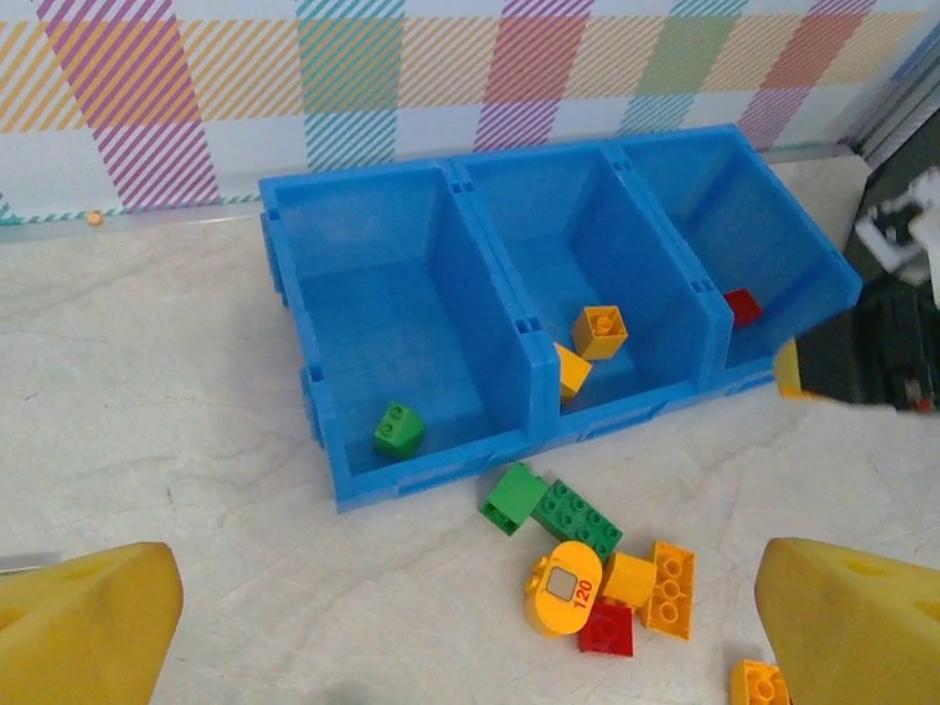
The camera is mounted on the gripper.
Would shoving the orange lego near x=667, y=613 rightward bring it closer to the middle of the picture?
no
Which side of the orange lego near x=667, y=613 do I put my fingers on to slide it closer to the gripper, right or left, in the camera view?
right
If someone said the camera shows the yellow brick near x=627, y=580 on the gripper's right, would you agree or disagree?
agree
